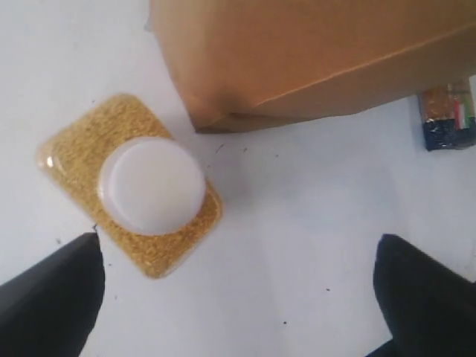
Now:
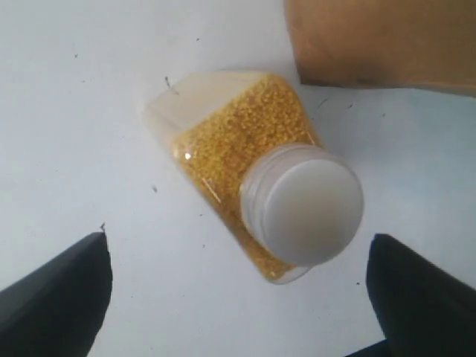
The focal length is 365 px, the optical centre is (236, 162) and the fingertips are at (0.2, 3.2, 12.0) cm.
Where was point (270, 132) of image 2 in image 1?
[126, 136]
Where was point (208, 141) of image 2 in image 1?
[70, 147]
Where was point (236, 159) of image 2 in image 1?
[97, 160]
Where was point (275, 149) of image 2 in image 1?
[125, 142]
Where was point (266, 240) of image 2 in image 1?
[121, 213]
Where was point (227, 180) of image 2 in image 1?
[91, 180]
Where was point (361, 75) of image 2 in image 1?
[229, 107]
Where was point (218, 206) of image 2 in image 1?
[86, 206]
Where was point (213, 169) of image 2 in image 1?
[77, 172]
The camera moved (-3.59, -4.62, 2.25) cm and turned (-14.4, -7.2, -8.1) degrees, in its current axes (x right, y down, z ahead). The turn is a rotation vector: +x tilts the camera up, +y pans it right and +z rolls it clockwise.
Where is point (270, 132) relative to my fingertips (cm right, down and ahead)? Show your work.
Same point in image 1: (126, 136)
Lens distortion: small
Without the rotation = (126, 136) rotated by (14.4, 7.2, 8.1) degrees = (181, 30)
Disparity in y = 30 - 132 = -102 px
Pixels from centre = 30 - 162 = -132 px
Depth = (focal length * move down - pixels from centre * move ahead) / disparity = (365 * (-4.62) - (-132) * 2.25) / (-102) = (-1686.3 - (-297)) / (-102) = -1389.3 / (-102) = 13.6 cm
Right of the camera = (x - centre x) * depth / focal length = (270 - 236) * 13.6 / 365 = 1.3 cm
Down from the camera = (y - centre y) * depth / focal length = (132 - 162) * 13.6 / 365 = -1.1 cm
Offset = (right, down, depth) - fingertips = (1.3, -1.1, 13.6) - (0.2, 3.2, 12.0) = (1.1, -4.3, 1.6) cm
Between the fingers? no
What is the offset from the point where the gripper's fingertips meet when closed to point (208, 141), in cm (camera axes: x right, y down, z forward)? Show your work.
Same point in image 1: (70, 147)
Lens distortion: small
Without the rotation = (70, 147) rotated by (14.4, 7.2, 8.1) degrees = (126, 35)
Disparity in y = 35 - 141 = -106 px
Pixels from centre = 35 - 162 = -127 px
Depth = (focal length * move down - pixels from centre * move ahead) / disparity = (365 * (-4.62) - (-127) * 2.25) / (-106) = (-1686.3 - (-285.75)) / (-106) = -1400.55 / (-106) = 13.2 cm
Right of the camera = (x - centre x) * depth / focal length = (208 - 236) * 13.2 / 365 = -1.0 cm
Down from the camera = (y - centre y) * depth / focal length = (141 - 162) * 13.2 / 365 = -0.8 cm
Offset = (right, down, depth) - fingertips = (-1.0, -0.8, 13.2) - (0.2, 3.2, 12.0) = (-1.2, -4.0, 1.2) cm
Between the fingers? no
